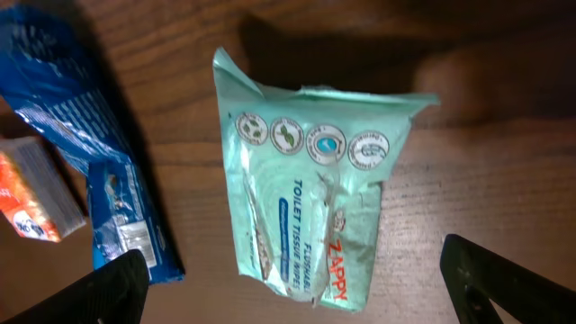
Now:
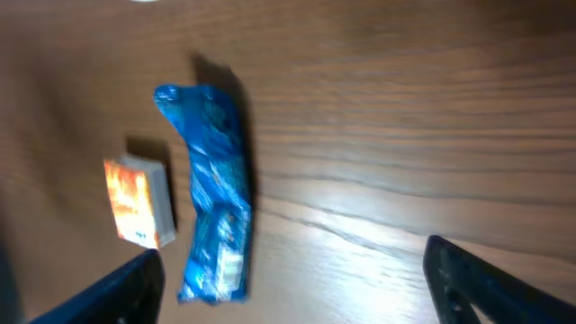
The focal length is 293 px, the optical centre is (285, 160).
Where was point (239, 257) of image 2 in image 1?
[140, 225]
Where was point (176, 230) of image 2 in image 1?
[85, 214]
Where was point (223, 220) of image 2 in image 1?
[105, 183]
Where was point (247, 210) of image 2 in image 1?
[128, 162]
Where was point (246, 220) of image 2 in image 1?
[131, 176]
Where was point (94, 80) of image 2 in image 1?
out of view
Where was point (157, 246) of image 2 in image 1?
[57, 236]
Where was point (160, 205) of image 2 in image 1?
[46, 186]
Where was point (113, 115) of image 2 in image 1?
out of view
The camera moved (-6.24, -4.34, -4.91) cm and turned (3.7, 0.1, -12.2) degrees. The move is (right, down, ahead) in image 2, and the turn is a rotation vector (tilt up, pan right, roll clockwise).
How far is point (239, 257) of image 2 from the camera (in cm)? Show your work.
Match in image 1: (140, 225)
Lens distortion: small
Without the rotation = (140, 225) rotated by (-3.7, -0.1, 12.2) degrees = (125, 212)
Parallax in x = 125 - 239 = -114 px
Pixels from centre = 125 - 285 = -160 px
Depth = (focal length * move right - pixels from centre * move ahead) / parallax = (293 * (-6.24) - (-160) * (-4.91)) / (-114) = (-1828.32 - 785.6) / (-114) = -2613.92 / (-114) = 22.9 cm
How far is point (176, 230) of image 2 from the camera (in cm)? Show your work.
Match in image 1: (85, 214)
Lens distortion: small
Without the rotation = (85, 214) rotated by (-3.7, -0.1, 12.2) degrees = (73, 189)
Parallax in x = 73 - 176 = -103 px
Pixels from centre = 73 - 285 = -212 px
Depth = (focal length * move right - pixels from centre * move ahead) / parallax = (293 * (-6.24) - (-212) * (-4.91)) / (-103) = (-1828.32 - 1040.92) / (-103) = -2869.24 / (-103) = 27.9 cm
